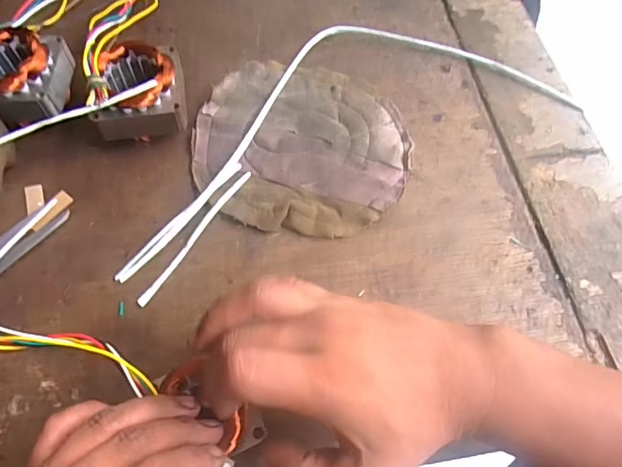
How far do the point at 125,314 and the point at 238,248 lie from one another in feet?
0.314

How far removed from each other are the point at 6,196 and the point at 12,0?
232 millimetres

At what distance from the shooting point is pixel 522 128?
0.427 metres

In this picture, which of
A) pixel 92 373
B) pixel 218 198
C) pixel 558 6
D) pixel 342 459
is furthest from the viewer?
pixel 558 6

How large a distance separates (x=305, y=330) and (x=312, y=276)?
0.411 ft

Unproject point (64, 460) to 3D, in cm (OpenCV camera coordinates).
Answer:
(-11.5, 10.6, 20.6)

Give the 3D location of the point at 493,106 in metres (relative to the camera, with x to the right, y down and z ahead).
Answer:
(0.172, -0.120, 0.438)

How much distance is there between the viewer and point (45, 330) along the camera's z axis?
1.021ft

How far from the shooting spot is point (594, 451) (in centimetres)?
21.4

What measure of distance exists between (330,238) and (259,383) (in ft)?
0.590

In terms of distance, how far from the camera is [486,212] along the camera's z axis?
38.3 cm

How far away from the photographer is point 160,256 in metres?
0.338

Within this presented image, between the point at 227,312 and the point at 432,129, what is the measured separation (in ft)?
0.907

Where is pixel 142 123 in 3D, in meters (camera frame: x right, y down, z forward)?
(-0.137, -0.089, 0.360)

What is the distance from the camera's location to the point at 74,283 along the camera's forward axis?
33.0 centimetres

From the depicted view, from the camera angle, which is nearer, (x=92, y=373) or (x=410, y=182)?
(x=92, y=373)

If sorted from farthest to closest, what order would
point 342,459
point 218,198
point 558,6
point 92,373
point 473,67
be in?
1. point 558,6
2. point 473,67
3. point 218,198
4. point 92,373
5. point 342,459

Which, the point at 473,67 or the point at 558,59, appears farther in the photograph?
the point at 558,59

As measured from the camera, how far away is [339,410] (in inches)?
7.90

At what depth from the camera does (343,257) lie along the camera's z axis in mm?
354

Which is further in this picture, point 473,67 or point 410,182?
point 473,67

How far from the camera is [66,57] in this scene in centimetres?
38.6

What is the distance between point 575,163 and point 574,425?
0.887 ft
